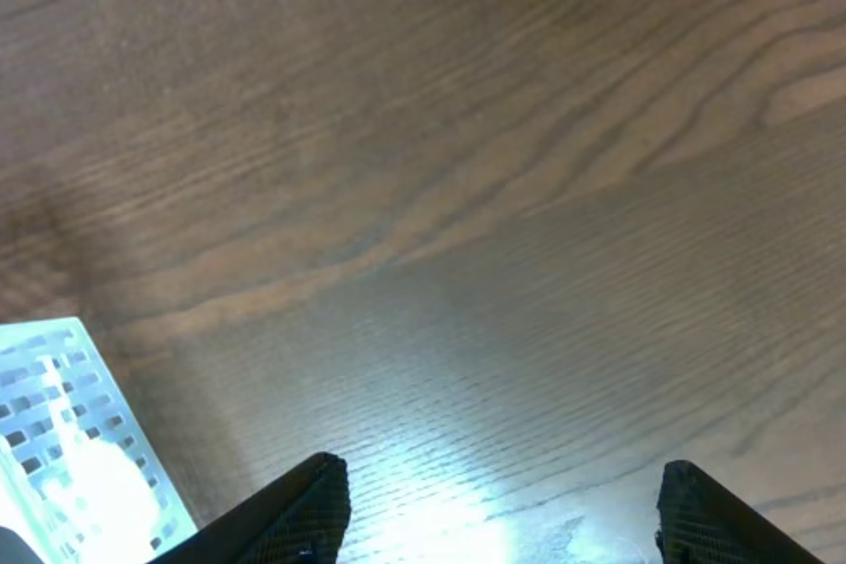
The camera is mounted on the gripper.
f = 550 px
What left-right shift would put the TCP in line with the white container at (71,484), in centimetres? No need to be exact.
21 cm to the left.
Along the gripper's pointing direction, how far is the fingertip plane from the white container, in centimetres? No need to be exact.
13 cm.
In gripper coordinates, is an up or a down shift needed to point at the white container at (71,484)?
Down.
